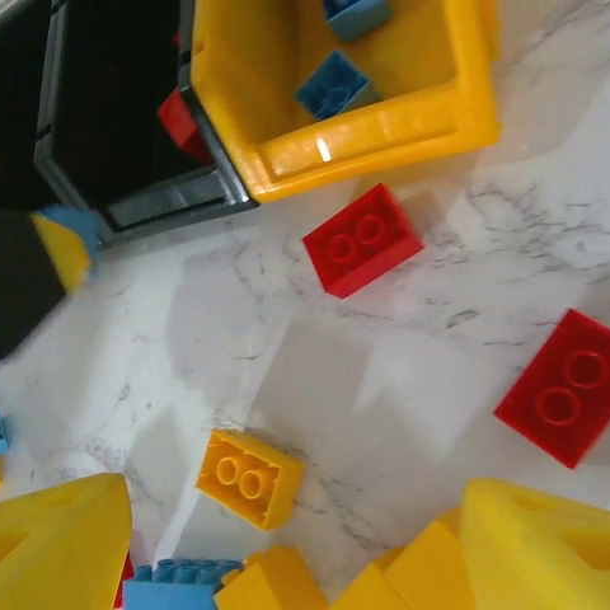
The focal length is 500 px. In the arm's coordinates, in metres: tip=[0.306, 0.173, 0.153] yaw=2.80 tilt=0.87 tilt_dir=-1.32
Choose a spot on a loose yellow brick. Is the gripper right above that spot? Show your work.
Loose yellow brick: pixel (250, 477)
Spot straight below the gripper: (482, 468)
Error right in the picture ≈ -0.105 m
Error up in the picture ≈ -0.007 m
Picture right, in the arm's axes = (cos(yaw), sin(yaw)) = (cos(2.80), sin(2.80)) = (-0.942, 0.335)
Picture up, in the arm's axes = (-sin(yaw), cos(yaw)) = (-0.335, -0.942)
Move = error right × picture right + error up × picture up = -0.105 × (-0.942, 0.335) + (-0.007) × (-0.335, -0.942) = (0.101, -0.029) m
New position = tip + move = (0.306, 0.173) + (0.101, -0.029) = (0.407, 0.144) m
Length of the move = √(0.101² + (-0.029)²) = 0.105 m
Lined up (within 0.02 m)? 0.105 ≥ 0.02, so no
